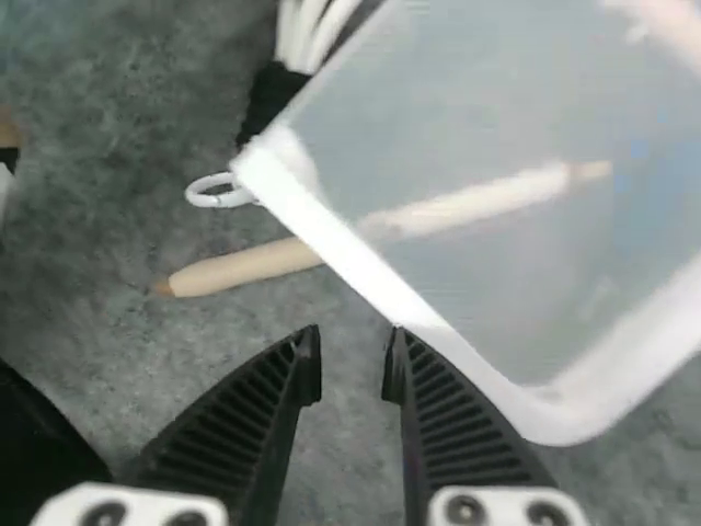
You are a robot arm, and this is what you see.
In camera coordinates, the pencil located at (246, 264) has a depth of 16 cm.
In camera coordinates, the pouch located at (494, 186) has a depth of 15 cm.
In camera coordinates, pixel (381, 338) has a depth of 16 cm.
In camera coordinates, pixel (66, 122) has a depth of 15 cm.
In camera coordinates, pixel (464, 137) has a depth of 15 cm.
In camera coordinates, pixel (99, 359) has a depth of 17 cm.
